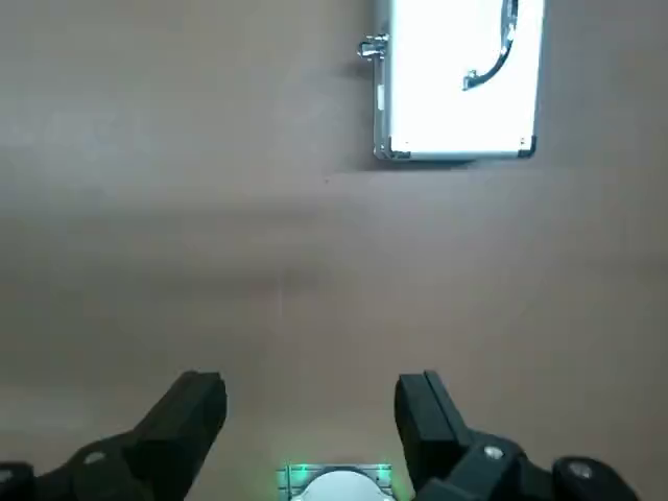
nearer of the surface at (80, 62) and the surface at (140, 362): The surface at (80, 62).
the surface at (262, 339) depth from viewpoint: 63.6 cm.
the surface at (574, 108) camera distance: 55.9 cm.
